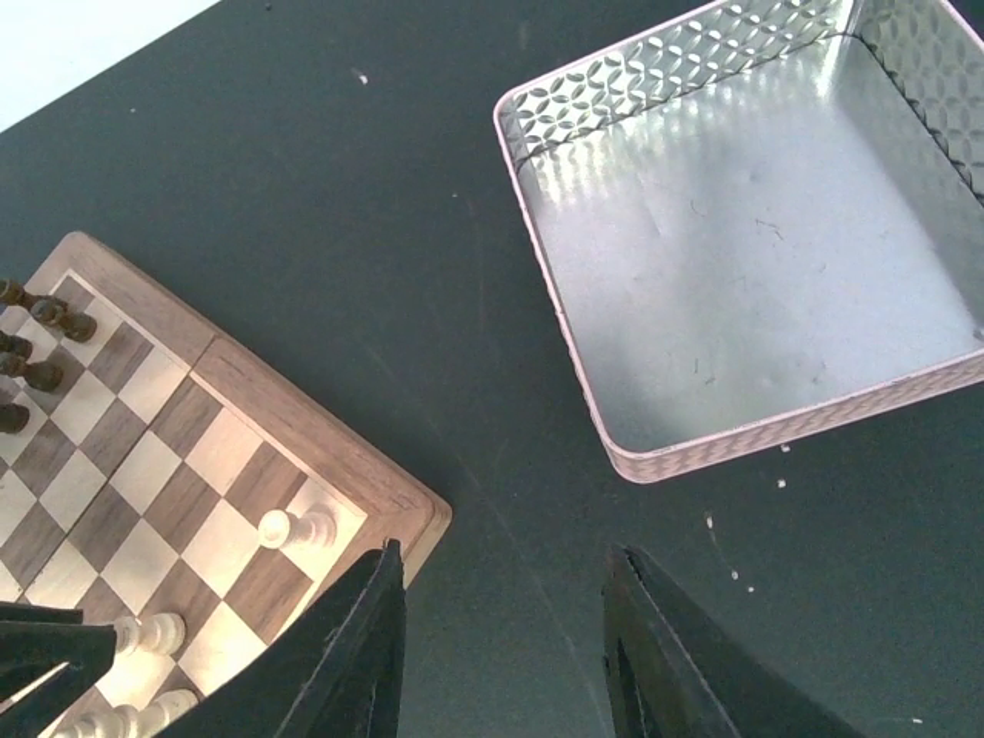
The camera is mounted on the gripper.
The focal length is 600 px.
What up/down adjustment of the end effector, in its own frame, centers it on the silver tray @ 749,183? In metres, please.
Up by 0.030 m.

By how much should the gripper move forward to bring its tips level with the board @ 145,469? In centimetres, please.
15.5 cm.

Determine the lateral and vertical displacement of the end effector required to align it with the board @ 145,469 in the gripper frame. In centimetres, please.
Left by 16.4 cm, down by 9.1 cm.

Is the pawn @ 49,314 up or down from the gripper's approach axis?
Down.

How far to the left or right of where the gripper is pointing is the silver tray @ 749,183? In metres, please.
Right by 0.111 m.

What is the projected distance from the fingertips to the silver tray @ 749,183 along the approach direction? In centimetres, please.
20.7 cm.

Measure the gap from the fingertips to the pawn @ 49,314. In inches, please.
12.6 in.

